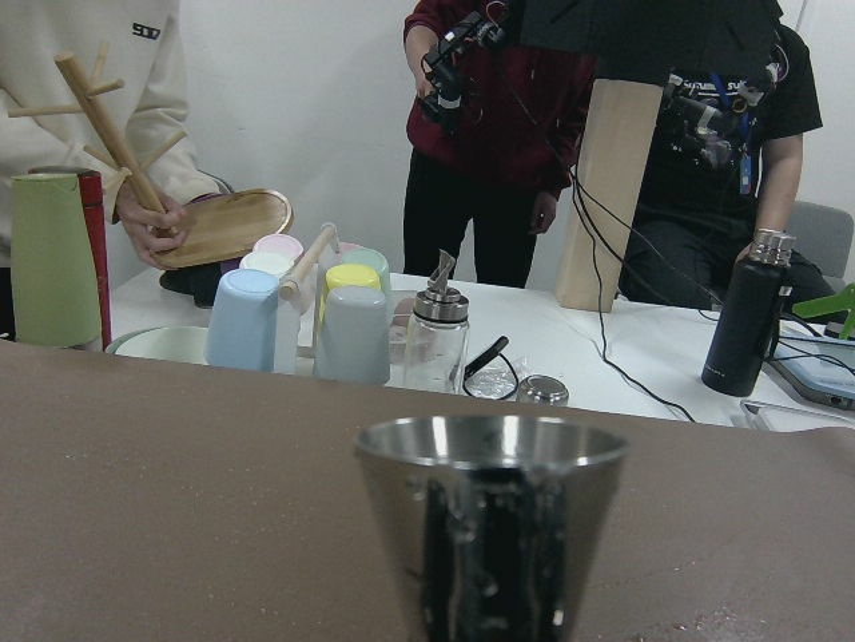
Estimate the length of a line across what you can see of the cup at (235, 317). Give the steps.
True size ≈ 6.0 cm
Endpoints: (211, 316), (276, 321)
Size in the image = √((276 − 211)² + (321 − 316)²) = 65 px
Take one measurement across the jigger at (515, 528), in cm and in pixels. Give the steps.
True size ≈ 8.9 cm
Endpoints: (380, 528), (599, 528)
Size in the image = 599 − 380 = 219 px
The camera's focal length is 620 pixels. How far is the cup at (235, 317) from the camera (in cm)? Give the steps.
Distance = focal length × true size ÷ size in the image = 620 × 6.0 ÷ 65 = 57.2 cm
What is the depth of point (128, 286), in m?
0.96
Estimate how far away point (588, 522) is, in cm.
24.1
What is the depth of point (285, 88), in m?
2.16
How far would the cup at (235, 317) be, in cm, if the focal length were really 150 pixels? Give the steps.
Distance = focal length × true size ÷ size in the image = 150 × 6.0 ÷ 65 = 13.8 cm
